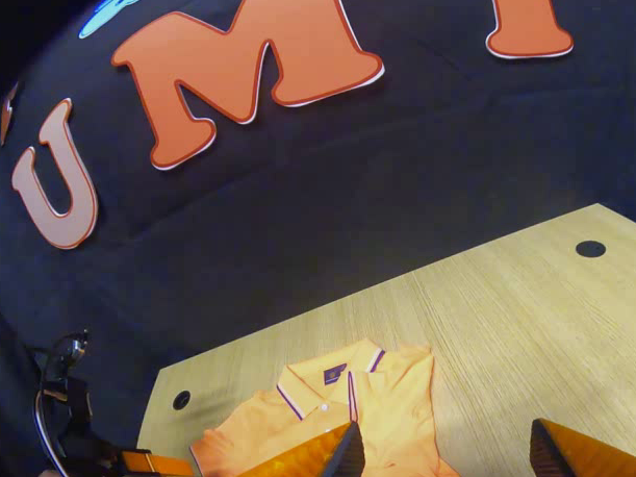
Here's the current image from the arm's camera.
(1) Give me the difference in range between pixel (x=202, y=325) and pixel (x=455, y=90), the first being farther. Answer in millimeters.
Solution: 238
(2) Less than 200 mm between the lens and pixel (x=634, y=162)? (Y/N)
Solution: N
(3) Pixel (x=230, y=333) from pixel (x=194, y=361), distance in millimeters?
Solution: 112
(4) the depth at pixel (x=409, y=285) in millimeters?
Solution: 555
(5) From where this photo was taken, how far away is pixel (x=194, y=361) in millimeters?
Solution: 646
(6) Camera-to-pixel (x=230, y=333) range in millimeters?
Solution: 672
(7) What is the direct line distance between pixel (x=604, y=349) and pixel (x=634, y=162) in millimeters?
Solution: 501
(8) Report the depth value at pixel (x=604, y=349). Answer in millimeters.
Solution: 256
